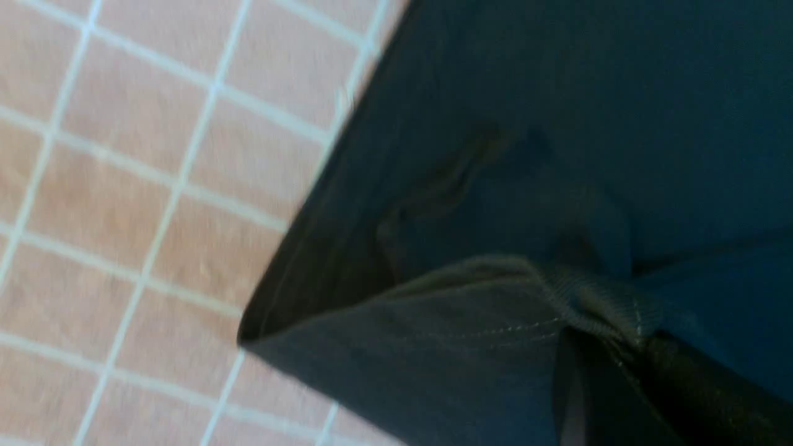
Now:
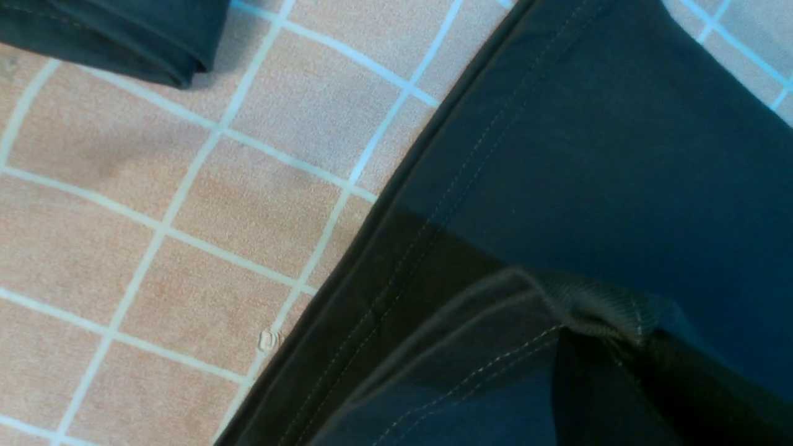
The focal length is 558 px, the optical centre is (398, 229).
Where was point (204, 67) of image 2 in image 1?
out of view
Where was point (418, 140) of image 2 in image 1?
out of view
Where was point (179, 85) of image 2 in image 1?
out of view
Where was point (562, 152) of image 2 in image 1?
out of view
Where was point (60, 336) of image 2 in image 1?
[177, 95]
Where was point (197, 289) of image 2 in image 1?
[283, 56]
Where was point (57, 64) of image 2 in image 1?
out of view
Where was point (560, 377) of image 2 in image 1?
on the gripper
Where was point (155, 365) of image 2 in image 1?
[253, 125]
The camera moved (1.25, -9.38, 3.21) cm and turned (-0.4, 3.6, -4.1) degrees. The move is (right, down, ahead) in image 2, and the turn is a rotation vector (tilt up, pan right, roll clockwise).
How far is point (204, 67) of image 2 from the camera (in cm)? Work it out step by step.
Same point in image 1: out of view, so can't triangulate
Depth ≈ 15.9 cm
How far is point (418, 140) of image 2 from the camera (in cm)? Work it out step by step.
Same point in image 1: out of view, so can't triangulate
Depth ≈ 19.6 cm
